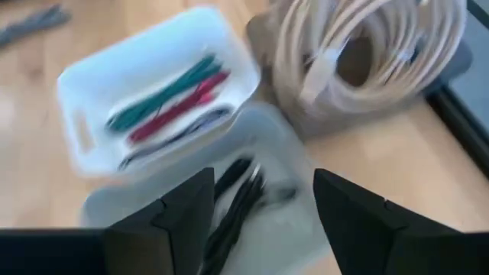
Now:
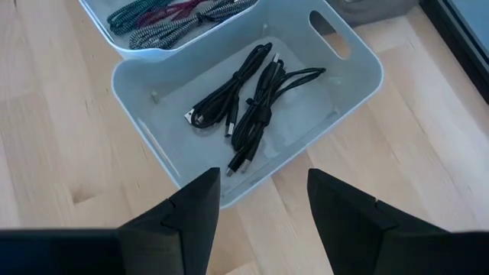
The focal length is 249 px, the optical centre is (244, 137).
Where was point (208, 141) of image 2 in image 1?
hidden
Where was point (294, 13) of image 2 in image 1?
[267, 133]
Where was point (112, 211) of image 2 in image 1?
out of view
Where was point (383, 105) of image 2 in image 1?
hidden
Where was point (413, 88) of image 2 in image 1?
[415, 201]
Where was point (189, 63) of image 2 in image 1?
[170, 178]
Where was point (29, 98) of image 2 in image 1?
[39, 208]
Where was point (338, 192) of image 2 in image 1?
on the gripper
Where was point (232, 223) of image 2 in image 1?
out of view
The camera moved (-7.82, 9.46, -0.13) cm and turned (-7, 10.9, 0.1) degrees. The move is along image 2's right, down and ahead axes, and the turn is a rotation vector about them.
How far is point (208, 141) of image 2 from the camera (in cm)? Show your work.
Same point in image 1: hidden, so can't triangulate
Estimated depth ≈ 26.2 cm
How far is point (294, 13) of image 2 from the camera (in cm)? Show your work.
Same point in image 1: (267, 133)
Lens distortion: small
Corrected for the turn = (267, 133) rotated by (7, -10.9, -0.1) degrees = (219, 102)
Disparity in y = 102 - 13 = 89 px
Pixels from centre = 102 - 137 = -35 px
Depth = (focal length × move down - pixels from centre × move ahead) / disparity = (249 × 9.46 - (-35) × (-0.13)) / 89 = (2355.54 - 4.55) / 89 = 2350.99 / 89 = 26.4 cm
